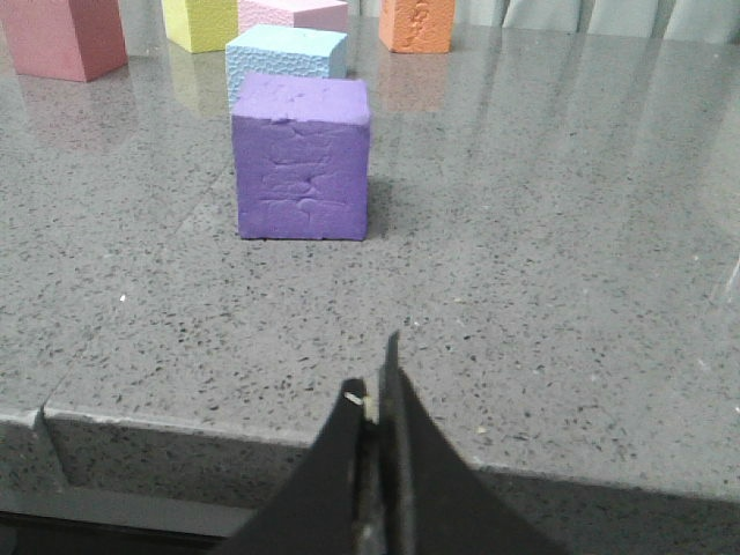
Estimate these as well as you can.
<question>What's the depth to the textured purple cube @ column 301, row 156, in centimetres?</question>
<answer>The camera is 24.5 cm from the textured purple cube @ column 301, row 156.</answer>
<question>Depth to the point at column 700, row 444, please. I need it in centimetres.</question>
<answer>About 18.1 cm from the camera.</answer>
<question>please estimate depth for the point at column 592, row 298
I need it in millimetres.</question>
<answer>Roughly 241 mm from the viewpoint.</answer>
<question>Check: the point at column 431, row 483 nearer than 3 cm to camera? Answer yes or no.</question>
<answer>No.</answer>
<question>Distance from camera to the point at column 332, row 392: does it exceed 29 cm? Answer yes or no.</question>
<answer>No.</answer>
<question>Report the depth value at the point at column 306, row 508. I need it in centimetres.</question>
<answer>Around 7.1 cm.</answer>
